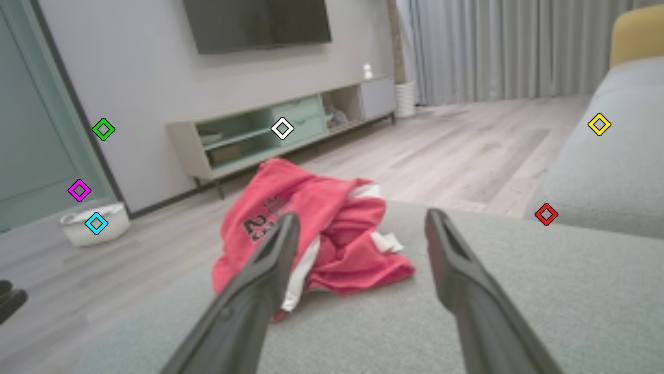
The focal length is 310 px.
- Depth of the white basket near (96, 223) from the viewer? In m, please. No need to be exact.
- 1.7 metres
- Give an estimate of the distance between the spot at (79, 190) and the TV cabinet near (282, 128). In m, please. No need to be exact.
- 1.4 metres
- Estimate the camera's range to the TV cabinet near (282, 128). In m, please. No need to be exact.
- 2.3 metres
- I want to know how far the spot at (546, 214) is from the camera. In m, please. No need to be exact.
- 0.5 metres
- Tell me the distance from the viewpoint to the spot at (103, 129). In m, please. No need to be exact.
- 1.9 metres
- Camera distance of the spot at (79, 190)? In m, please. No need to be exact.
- 2.2 metres
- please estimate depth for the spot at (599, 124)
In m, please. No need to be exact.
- 0.7 metres
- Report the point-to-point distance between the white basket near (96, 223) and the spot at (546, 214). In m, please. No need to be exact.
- 2.0 metres
